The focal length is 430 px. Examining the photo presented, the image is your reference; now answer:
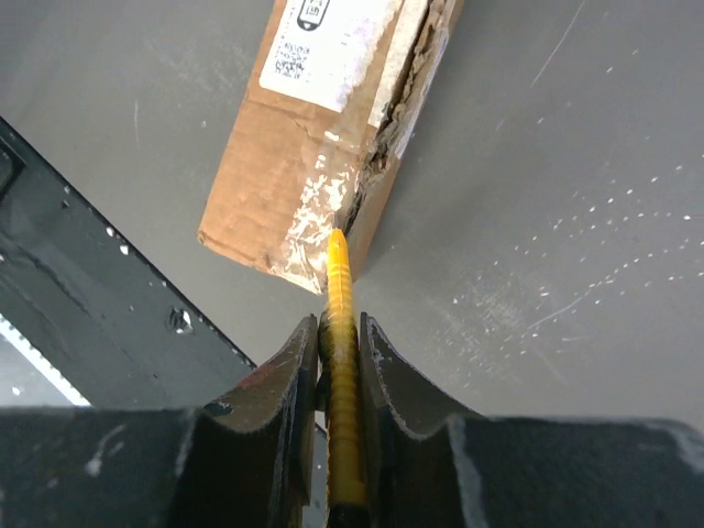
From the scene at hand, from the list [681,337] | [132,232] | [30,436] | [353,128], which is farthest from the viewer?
[132,232]

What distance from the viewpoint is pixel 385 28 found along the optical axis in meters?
0.190

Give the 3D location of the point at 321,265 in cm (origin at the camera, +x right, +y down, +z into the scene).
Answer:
(-1.4, -0.1, 19.9)

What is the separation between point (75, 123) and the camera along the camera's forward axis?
30.7 cm

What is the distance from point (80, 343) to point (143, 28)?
23.3cm

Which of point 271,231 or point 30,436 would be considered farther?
point 271,231

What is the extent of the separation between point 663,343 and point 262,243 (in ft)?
0.856

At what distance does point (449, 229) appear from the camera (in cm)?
28.3

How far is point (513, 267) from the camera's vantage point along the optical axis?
28.1 cm

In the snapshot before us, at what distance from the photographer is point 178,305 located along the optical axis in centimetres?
31.4

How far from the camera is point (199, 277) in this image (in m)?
0.310

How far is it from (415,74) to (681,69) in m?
0.174

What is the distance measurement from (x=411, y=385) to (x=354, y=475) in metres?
0.028

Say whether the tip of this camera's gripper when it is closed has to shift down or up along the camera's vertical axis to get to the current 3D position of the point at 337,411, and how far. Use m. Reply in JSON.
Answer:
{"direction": "down", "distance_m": 0.018}

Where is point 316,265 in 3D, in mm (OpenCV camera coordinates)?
(-16, -1, 199)

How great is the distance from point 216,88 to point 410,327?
20.9 centimetres

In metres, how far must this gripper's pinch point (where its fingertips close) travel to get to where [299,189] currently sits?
0.078

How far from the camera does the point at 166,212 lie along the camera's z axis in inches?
12.08

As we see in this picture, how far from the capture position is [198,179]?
30.1cm

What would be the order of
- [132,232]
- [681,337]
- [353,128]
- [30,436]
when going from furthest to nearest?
1. [132,232]
2. [681,337]
3. [353,128]
4. [30,436]

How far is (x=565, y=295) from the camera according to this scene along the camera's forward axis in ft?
0.915

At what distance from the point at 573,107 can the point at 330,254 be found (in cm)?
19.8

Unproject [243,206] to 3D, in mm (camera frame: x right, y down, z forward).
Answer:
(-52, -30, 207)

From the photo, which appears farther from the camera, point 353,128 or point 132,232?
point 132,232

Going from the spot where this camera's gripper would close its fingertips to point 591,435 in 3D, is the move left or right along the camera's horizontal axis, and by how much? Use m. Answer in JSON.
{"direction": "right", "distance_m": 0.022}

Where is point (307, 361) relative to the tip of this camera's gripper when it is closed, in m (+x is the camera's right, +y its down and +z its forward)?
(-0.007, 0.003, -0.043)
